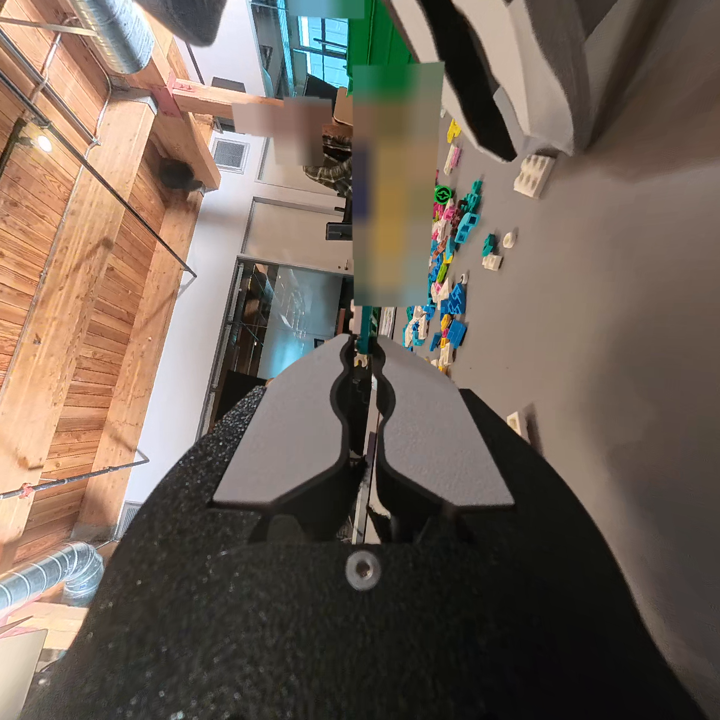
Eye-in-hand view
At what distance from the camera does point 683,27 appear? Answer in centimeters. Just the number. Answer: 8.6
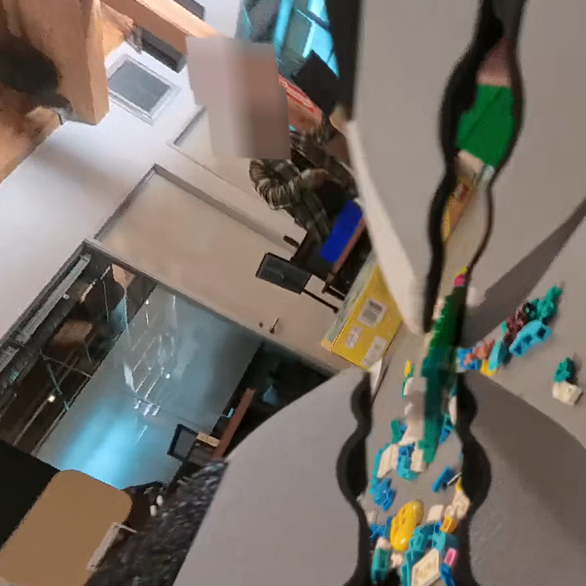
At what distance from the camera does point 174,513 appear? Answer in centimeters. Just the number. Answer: 8.3
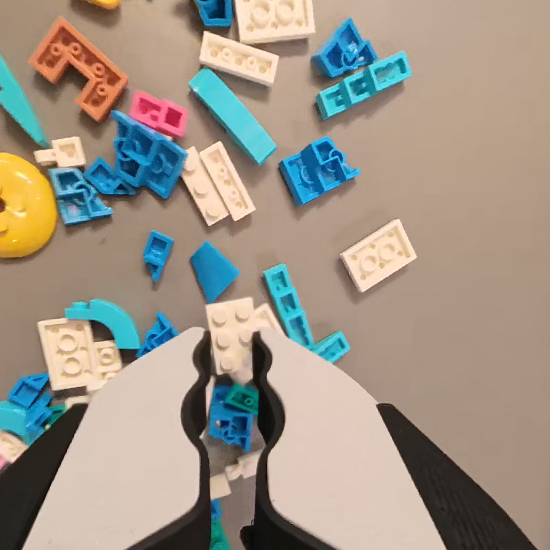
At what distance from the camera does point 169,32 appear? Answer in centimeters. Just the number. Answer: 15.1
